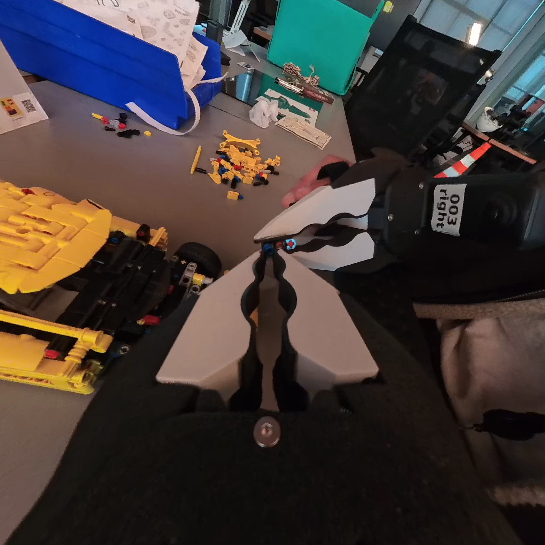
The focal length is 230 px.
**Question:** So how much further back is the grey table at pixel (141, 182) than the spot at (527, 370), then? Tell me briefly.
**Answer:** Around 67 millimetres, I think.

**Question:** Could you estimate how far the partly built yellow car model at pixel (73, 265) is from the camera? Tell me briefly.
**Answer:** 123 millimetres from the camera.

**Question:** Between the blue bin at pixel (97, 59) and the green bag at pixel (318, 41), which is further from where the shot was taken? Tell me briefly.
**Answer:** The green bag is farther.

